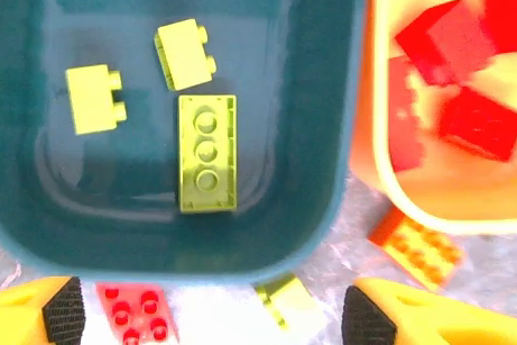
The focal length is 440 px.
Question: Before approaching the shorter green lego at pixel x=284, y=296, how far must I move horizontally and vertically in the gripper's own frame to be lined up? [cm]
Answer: In the end effector's frame, pointing the fingers straight at the shorter green lego at pixel x=284, y=296 calls for a shift of 3.9 cm right and 11.2 cm down.

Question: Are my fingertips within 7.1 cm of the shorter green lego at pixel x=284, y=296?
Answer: Nope.

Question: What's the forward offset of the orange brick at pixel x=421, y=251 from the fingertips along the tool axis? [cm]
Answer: For the fingertips to be even with the orange brick at pixel x=421, y=251, the arm must advance 14.3 cm.

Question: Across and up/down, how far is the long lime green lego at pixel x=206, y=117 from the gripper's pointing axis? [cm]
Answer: To line the gripper up with the long lime green lego at pixel x=206, y=117 in its own frame, it should move 0.4 cm left and 2.6 cm down.

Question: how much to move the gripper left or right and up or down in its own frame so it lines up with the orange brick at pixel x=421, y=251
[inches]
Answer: The alignment correction needed for the orange brick at pixel x=421, y=251 in the gripper frame is 5.0 in right and 4.3 in down.

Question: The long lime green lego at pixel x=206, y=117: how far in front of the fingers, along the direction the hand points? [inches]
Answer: The fingertips would draw even with the long lime green lego at pixel x=206, y=117 after a forward move of 6.1 in.

